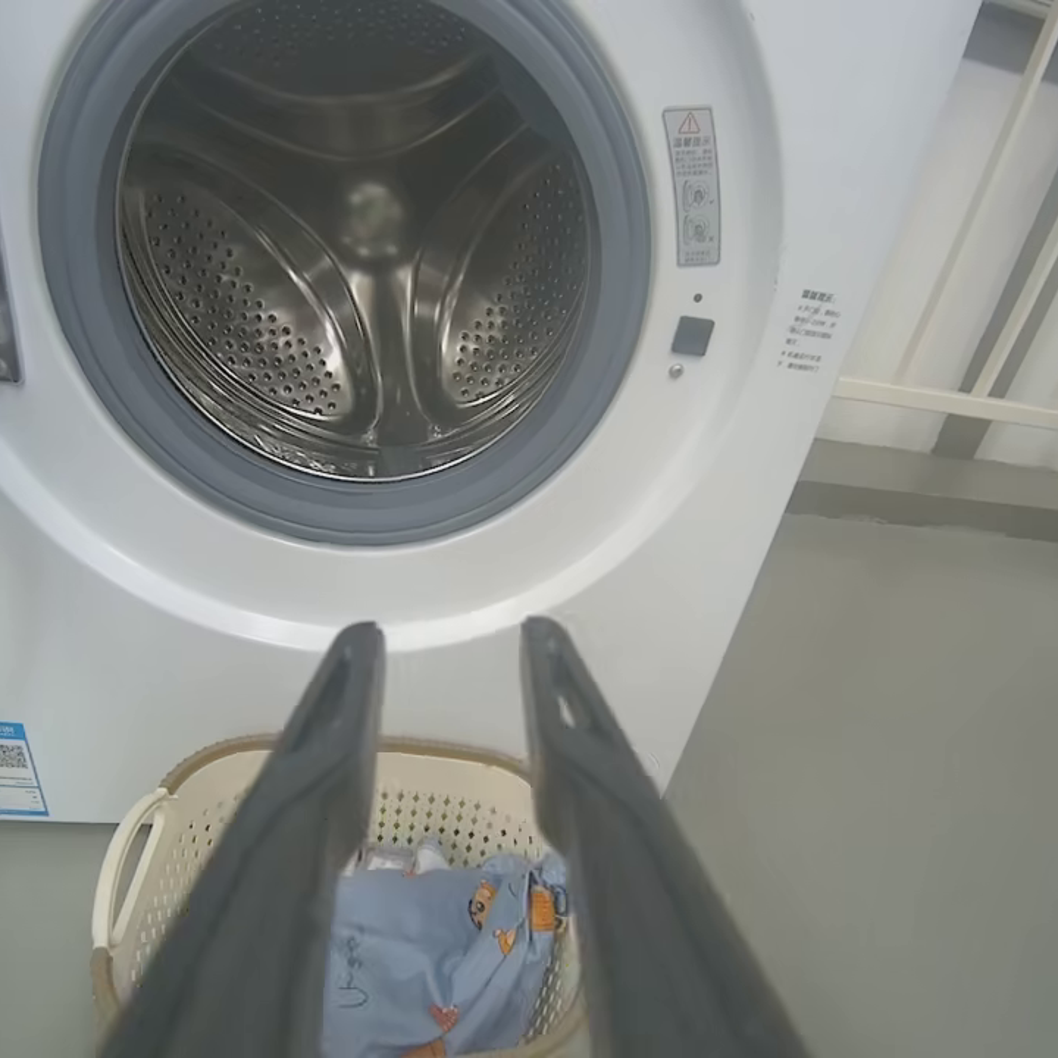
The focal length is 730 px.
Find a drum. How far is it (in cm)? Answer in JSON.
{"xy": [369, 294], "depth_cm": 44.4}
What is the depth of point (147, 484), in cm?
43.6
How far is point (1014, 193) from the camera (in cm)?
119.6
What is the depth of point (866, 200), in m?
0.38
